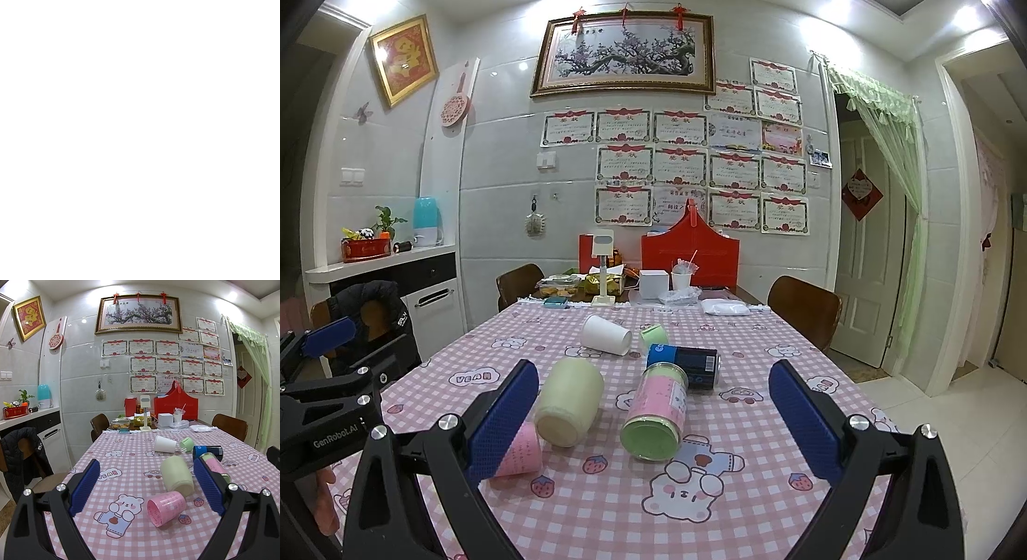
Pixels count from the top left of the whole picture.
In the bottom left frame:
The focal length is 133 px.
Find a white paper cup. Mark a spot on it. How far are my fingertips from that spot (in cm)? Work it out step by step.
Where the fingertips would meet: at (146, 459), depth ≈ 13.1 cm
White paper cup: at (164, 444), depth ≈ 54.5 cm
Forward = object depth − fingertip depth = 54.5 − 13.1 = 41.4 cm
Right of the fingertips ≈ 7.7 cm
Down from the fingertips ≈ 4.9 cm
Total distance = √(forward² + right² + down²) = √(41.4² + 7.7² + 4.9²) = 42.4 cm
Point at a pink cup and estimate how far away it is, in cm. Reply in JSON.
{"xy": [166, 507], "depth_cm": 21.0}
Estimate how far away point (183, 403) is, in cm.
118.3
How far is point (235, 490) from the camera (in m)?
0.063
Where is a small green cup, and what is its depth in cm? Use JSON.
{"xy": [186, 444], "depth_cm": 53.9}
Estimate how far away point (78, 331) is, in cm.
112.0
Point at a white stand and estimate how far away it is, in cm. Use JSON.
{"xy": [145, 418], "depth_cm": 89.3}
